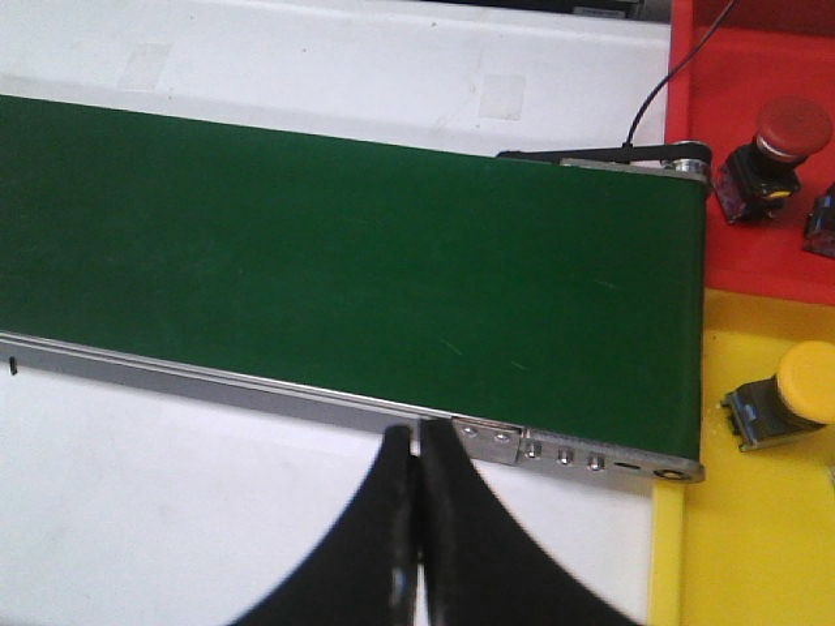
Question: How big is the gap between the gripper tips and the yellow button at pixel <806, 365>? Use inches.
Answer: approx 9.6in

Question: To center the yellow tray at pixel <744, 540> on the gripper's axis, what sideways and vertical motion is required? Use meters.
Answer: Shift 0.164m right and 0.161m down.

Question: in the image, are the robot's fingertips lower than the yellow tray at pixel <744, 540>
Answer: No.

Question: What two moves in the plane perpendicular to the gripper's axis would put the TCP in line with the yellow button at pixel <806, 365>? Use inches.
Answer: Go 6.7in right and 2.3in down.

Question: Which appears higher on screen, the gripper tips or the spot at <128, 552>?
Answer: In the photo, the gripper tips appear higher than the spot at <128, 552>.

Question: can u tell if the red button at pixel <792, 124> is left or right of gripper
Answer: Right, no doubt.

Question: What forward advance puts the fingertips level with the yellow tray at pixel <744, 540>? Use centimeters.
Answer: I'd say 16.9cm.

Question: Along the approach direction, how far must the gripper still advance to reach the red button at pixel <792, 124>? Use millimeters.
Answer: About 258mm.

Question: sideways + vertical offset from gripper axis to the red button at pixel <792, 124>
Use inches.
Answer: Shift 7.7in right and 1.4in up.

